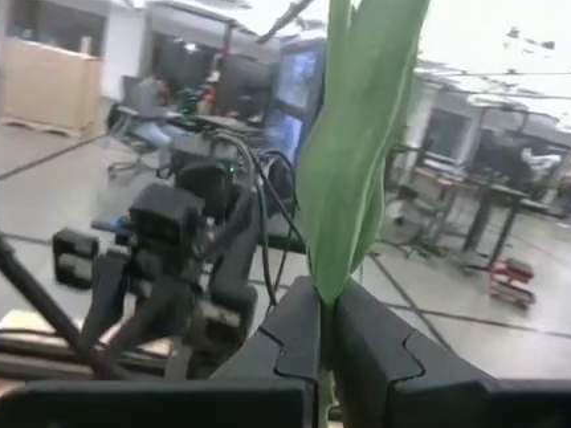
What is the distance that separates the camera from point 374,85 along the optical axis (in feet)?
0.30

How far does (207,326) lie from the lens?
366 millimetres

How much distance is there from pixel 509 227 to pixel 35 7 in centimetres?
563.5

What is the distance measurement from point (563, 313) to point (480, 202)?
4.470 feet

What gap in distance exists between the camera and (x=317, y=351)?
0.07 meters

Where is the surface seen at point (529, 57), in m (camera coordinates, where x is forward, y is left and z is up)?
(4.322, -2.452, 1.572)

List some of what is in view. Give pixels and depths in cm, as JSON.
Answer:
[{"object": "leafy green tulip stem", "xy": [353, 137], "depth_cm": 9.5}]

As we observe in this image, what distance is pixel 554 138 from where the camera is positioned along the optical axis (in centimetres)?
451.2

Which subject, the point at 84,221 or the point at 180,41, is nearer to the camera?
the point at 84,221

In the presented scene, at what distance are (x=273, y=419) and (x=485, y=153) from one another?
5.13 m

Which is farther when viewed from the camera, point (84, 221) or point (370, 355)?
point (84, 221)

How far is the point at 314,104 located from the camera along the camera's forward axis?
3.144ft

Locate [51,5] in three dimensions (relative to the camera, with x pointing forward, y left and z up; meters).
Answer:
(4.581, 2.535, 2.246)

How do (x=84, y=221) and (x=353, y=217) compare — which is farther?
(x=84, y=221)

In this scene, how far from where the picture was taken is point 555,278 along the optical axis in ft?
15.73

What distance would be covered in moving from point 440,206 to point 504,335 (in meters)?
1.89

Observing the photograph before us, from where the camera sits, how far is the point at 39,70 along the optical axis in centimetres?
470.5

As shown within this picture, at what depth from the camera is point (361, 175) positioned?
9.5cm
